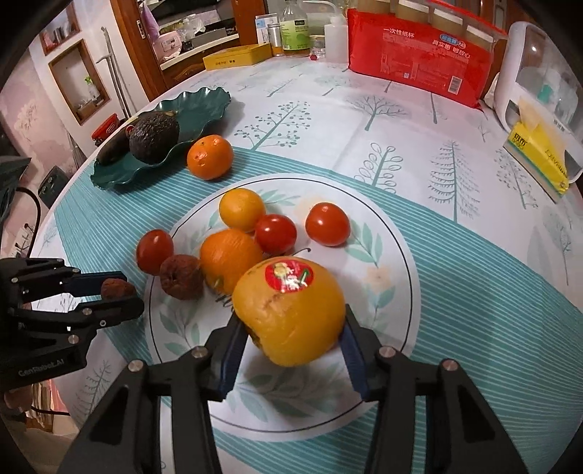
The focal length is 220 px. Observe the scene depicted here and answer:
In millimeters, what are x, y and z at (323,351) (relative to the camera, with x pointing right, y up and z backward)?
(15, -48, -97)

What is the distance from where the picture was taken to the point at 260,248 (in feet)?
0.46

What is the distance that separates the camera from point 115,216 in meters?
0.20

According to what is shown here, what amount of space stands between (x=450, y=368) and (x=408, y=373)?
0.02 metres

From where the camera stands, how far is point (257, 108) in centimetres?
26.5

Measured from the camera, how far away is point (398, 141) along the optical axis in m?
0.20

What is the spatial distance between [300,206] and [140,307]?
14.4 cm

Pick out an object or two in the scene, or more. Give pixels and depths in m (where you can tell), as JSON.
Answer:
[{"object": "round printed floral medallion", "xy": [383, 237], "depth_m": 0.152}, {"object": "wooden cabinet", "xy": [188, 68]}, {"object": "recessed wall niche", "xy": [78, 82]}, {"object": "red sticker", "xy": [289, 276], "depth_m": 0.097}]

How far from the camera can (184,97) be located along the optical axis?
0.963 ft

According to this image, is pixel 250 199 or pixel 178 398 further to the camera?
pixel 250 199

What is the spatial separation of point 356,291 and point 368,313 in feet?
0.05

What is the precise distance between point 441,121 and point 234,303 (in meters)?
0.35

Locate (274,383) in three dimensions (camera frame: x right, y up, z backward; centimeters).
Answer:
(-1.0, -7.7, -11.4)

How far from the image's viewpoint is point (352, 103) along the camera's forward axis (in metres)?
0.25

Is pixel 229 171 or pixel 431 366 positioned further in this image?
pixel 229 171

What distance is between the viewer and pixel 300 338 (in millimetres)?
89

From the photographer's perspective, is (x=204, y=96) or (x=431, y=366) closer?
(x=431, y=366)

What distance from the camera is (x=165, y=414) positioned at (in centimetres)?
10.4
